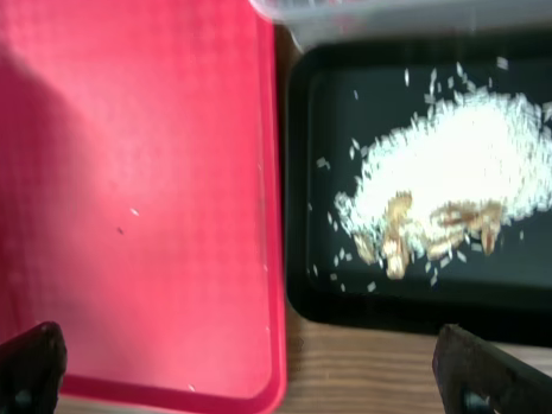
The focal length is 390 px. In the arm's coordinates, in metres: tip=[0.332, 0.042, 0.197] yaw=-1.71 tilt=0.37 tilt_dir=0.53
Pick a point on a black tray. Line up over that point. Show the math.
Black tray: pixel (541, 294)
Where the gripper would land: (314, 210)
Error right in the picture ≈ 0.156 m
Error up in the picture ≈ -0.051 m
Picture right, in the arm's axes = (cos(yaw), sin(yaw)) = (cos(-1.71), sin(-1.71)) = (-0.139, -0.990)
Picture up, in the arm's axes = (-sin(yaw), cos(yaw)) = (0.990, -0.139)
Move = error right × picture right + error up × picture up = 0.156 × (-0.139, -0.990) + (-0.051) × (0.990, -0.139) = (-0.072, -0.147) m
New position = tip + move = (0.332, 0.042) + (-0.072, -0.147) = (0.260, -0.105) m
Length of the move = √((-0.072)² + (-0.147)²) = 0.164 m
Lined up to begin with (within 0.02 m)? 0.164 ≥ 0.02, so no
